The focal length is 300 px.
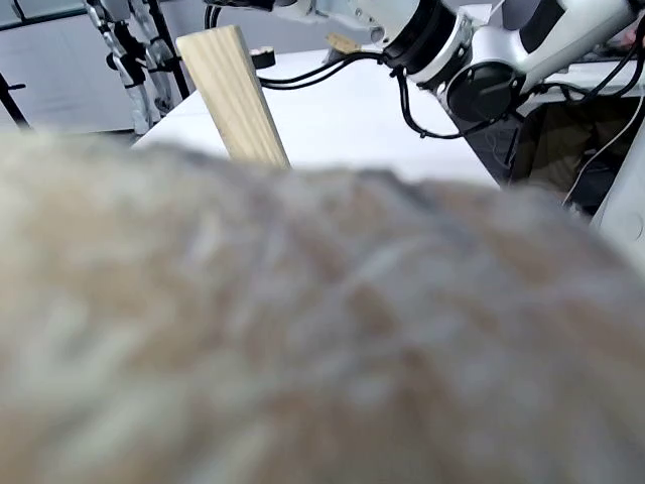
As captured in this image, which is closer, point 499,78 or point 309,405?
point 309,405

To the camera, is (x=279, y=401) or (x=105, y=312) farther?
(x=105, y=312)

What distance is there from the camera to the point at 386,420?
0.061m

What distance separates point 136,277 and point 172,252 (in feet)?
0.058

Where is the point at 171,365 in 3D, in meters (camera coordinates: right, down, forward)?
(-0.035, 0.023, 0.071)

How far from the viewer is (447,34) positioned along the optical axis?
10.49 inches

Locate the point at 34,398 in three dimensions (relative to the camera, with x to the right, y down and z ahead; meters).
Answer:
(-0.069, 0.032, 0.072)

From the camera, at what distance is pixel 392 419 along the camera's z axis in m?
0.062

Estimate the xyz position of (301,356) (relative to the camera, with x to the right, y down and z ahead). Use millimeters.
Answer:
(-5, 24, 78)

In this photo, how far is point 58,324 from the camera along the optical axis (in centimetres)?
8.6

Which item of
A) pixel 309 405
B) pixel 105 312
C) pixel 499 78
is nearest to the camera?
pixel 309 405

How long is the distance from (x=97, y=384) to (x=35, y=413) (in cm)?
1.5

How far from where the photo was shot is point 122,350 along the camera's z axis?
0.076 m

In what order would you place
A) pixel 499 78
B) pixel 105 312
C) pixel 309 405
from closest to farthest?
pixel 309 405
pixel 105 312
pixel 499 78

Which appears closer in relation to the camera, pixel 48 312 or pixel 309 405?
pixel 309 405

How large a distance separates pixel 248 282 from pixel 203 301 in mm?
16

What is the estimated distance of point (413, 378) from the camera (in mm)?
70

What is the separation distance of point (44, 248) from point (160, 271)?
0.173 ft

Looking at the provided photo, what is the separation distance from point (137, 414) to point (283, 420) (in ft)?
0.104

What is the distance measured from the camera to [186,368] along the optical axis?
7.0cm

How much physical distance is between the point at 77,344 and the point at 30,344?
0.013m

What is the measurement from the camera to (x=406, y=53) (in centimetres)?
27.7

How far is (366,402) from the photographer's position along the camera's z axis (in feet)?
0.212
